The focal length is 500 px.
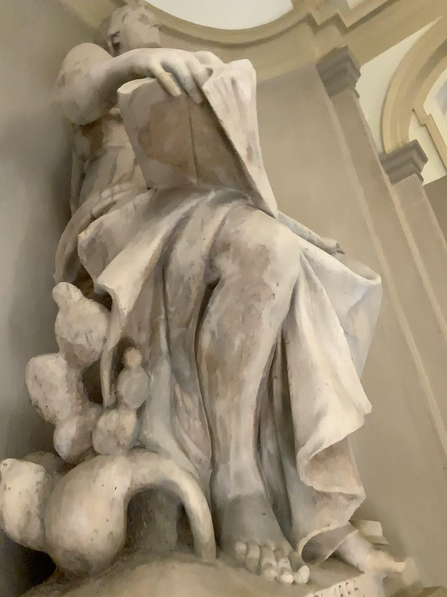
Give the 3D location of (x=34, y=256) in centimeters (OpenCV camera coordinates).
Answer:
(-87, -19, 230)

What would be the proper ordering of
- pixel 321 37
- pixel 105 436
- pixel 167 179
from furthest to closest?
pixel 321 37, pixel 167 179, pixel 105 436

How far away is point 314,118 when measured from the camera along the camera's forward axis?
3.98 m

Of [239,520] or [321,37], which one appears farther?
[321,37]

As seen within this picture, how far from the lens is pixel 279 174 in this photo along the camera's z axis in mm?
3861

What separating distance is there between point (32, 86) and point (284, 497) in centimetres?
247

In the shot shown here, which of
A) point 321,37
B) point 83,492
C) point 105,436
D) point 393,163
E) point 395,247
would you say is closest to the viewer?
point 83,492

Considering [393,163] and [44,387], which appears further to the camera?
[393,163]

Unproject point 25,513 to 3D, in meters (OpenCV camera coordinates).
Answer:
(-0.57, 0.62, 1.44)

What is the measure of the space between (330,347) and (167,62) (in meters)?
0.99

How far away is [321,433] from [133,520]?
25.6 inches

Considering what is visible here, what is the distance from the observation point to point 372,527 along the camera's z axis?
1.77m

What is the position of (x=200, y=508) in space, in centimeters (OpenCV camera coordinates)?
(-7, 60, 141)

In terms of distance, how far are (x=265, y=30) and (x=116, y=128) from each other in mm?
2661

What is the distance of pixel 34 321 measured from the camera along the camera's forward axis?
2.17 meters

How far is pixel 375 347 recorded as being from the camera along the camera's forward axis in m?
3.11

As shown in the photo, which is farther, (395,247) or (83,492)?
(395,247)

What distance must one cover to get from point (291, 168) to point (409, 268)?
46.4 inches

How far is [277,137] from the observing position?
13.0ft

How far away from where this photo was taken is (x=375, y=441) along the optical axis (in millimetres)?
2926

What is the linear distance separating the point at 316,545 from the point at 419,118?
352cm

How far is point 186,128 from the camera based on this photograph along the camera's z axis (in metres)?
1.59

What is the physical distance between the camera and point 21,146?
2488mm
